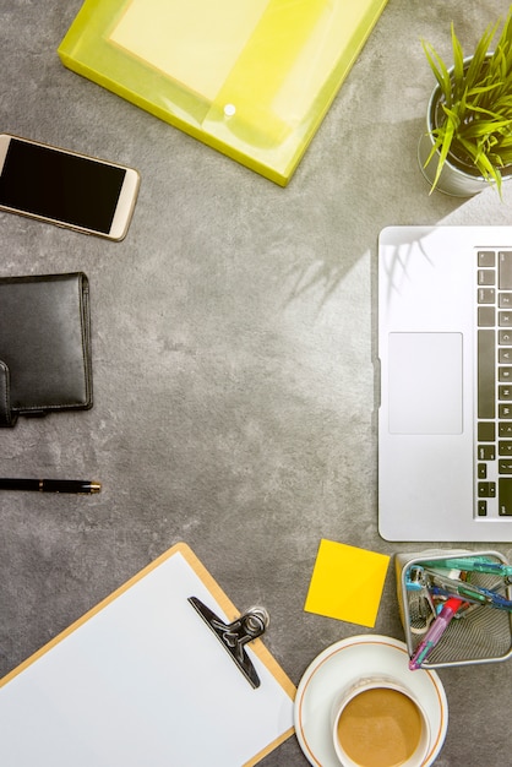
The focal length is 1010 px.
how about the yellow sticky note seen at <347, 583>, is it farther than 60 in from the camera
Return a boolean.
false
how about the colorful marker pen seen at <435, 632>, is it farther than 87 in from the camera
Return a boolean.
false
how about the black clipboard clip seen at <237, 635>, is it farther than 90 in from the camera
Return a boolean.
false
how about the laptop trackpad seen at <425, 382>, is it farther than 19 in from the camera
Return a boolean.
true
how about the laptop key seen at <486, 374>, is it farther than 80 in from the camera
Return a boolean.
false
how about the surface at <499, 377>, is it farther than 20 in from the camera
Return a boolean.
true
